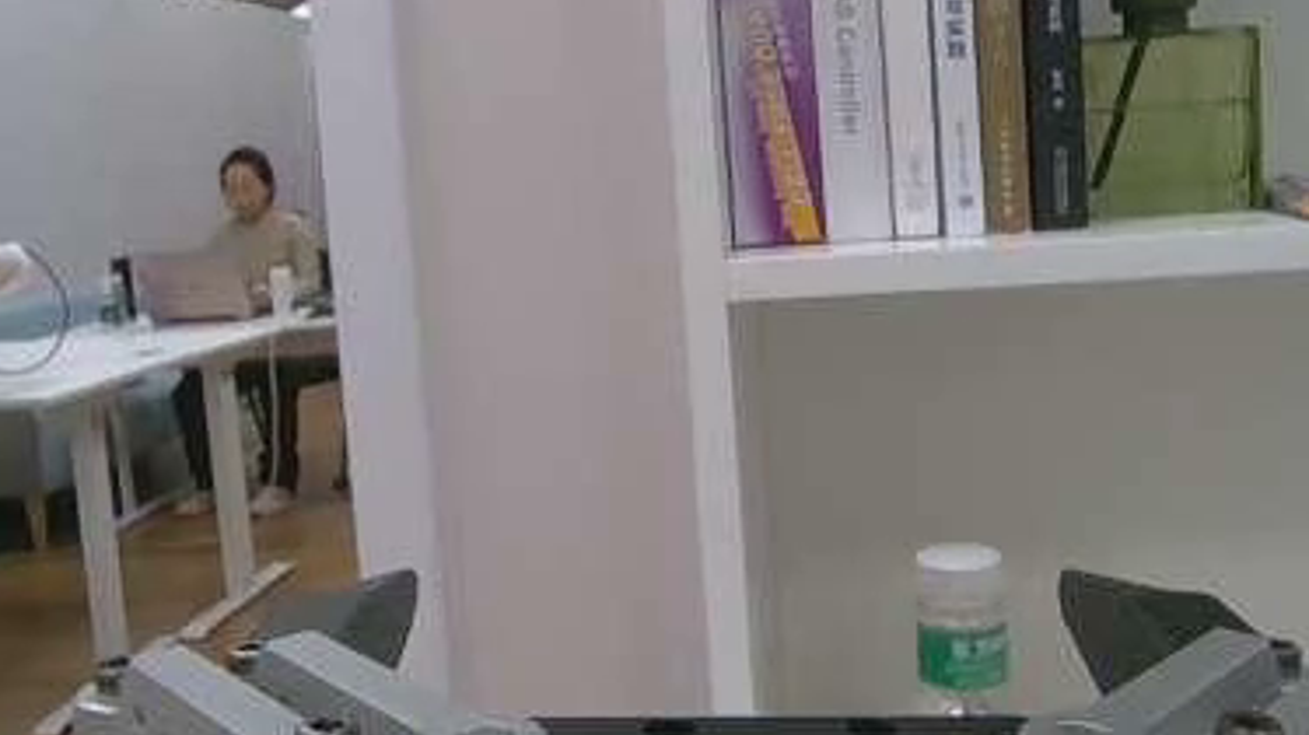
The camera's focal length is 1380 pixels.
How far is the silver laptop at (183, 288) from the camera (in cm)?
388.4
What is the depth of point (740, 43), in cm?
63.5
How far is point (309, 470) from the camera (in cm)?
488.0
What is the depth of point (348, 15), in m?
0.833
